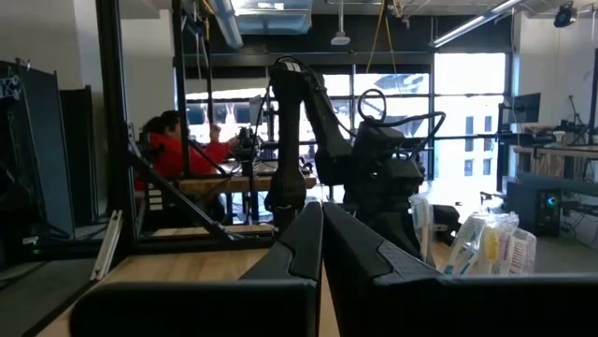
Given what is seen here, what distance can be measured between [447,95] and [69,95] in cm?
488.7

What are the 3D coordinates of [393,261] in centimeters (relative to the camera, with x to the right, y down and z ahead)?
(2.1, 2.1, 6.5)

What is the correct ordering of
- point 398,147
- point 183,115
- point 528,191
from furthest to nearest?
point 528,191, point 183,115, point 398,147

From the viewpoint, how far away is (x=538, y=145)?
3211 millimetres

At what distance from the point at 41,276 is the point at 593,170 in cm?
386.8

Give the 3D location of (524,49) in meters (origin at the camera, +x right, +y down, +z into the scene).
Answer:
(3.207, -1.630, 4.241)

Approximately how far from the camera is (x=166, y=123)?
191.1cm

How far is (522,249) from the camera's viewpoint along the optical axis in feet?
0.904

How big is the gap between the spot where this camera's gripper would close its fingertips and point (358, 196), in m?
0.317

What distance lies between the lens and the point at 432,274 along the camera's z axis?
5.9 cm

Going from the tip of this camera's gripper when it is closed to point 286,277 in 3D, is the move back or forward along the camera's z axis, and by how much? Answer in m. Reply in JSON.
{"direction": "back", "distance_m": 0.051}

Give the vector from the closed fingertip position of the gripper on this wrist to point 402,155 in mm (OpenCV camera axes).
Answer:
(136, -31, 314)

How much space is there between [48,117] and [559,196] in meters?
4.822

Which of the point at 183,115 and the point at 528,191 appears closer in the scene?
the point at 183,115

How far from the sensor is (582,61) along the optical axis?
3.952m

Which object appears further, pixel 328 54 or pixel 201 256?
pixel 328 54

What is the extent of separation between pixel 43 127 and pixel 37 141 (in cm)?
15.5

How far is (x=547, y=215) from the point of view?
276.8cm

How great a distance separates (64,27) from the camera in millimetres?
3203

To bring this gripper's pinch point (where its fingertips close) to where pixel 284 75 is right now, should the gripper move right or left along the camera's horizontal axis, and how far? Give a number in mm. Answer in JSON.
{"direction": "left", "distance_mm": 37}

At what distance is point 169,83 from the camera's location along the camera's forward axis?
358.6 centimetres

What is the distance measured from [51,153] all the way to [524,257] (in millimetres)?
3624

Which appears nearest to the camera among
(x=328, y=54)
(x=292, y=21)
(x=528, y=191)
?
(x=528, y=191)

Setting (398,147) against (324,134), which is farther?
(324,134)

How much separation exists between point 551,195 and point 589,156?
42.5cm

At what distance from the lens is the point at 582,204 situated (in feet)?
8.959

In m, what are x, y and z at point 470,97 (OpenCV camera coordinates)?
(2.601, -1.007, 4.537)
